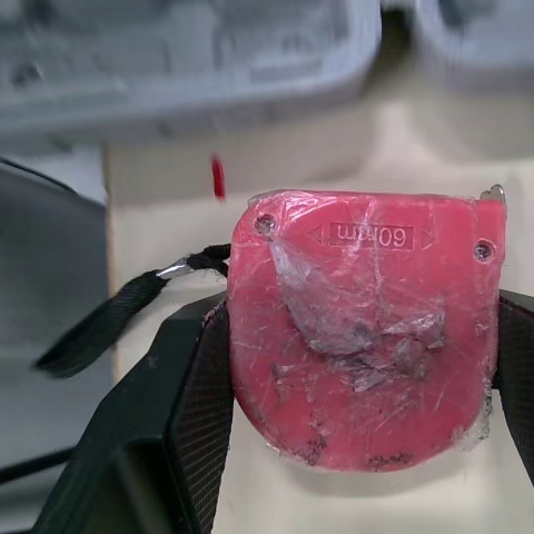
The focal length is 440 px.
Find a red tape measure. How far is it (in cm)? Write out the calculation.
Pixel: (366, 345)
Edge pixels: (364, 193), (371, 471)
Apparent size = √((371 − 364)² + (471 − 193)²) = 278 px
Actual size ≈ 5.6 cm
Depth = focal length × actual size / apparent size = 440 × 5.6 / 278 = 8.9 cm
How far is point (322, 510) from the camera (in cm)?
9.3
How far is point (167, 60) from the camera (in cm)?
10.7
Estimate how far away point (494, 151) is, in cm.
10.6
